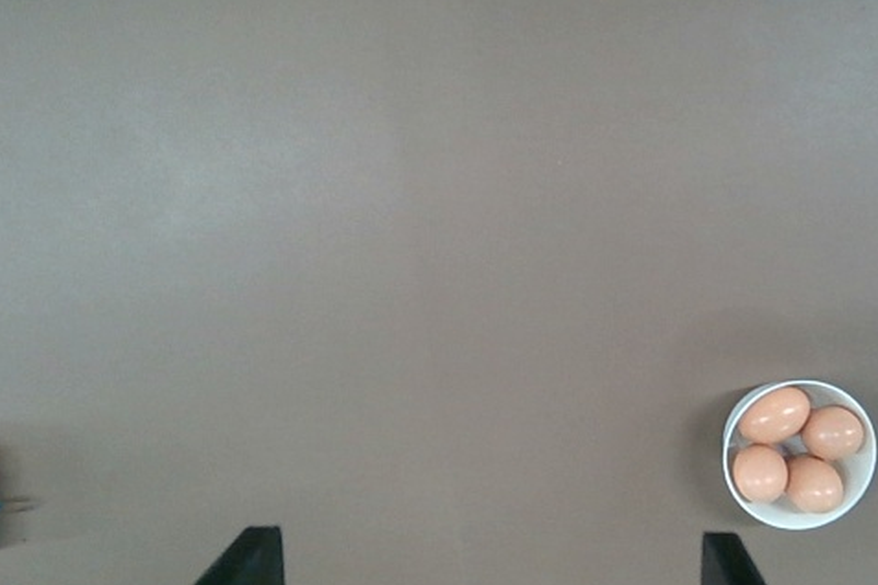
With respect to the gripper tips, the lateral displacement of the brown egg at <832, 433> is 0.232 m to the right.
Lining my fingers up with the bowl at <781, 514> takes a sideways move of 0.195 m to the right.
